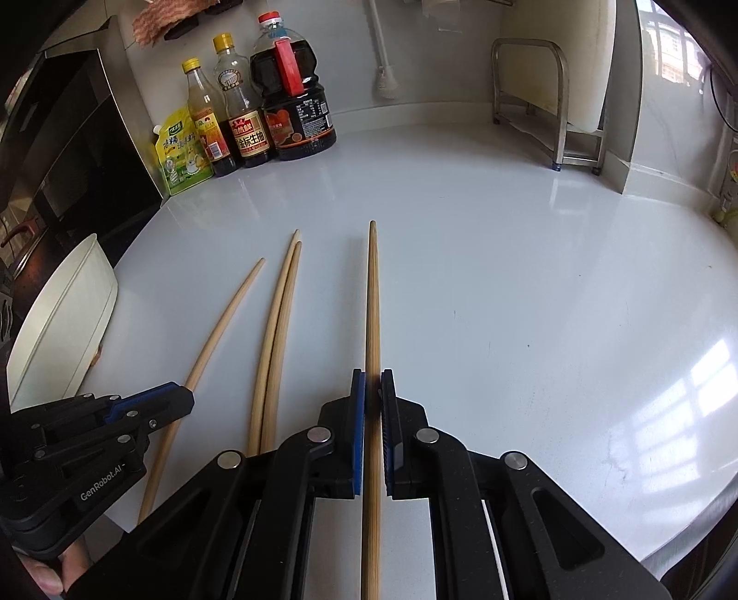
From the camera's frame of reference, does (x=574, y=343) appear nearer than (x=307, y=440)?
No

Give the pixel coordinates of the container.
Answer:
(69,323)

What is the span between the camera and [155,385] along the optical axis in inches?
6.52

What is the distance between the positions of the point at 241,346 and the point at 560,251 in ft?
0.788

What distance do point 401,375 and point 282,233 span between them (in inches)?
7.04

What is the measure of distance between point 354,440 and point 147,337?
234mm

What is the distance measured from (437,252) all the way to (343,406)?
0.458 ft

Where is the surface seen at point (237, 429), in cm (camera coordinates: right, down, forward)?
(-7.5, 6.4, 13.8)

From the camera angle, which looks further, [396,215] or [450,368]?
[396,215]

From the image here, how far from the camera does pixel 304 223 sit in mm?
252

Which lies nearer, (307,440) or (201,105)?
(307,440)

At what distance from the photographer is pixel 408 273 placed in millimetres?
187

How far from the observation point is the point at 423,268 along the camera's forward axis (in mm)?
188

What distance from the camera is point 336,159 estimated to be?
0.346m

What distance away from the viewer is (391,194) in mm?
257

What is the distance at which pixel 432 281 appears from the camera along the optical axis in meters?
0.180

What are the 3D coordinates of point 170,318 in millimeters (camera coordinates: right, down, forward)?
(-178, 3, 208)

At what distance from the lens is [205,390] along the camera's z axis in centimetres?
15.7
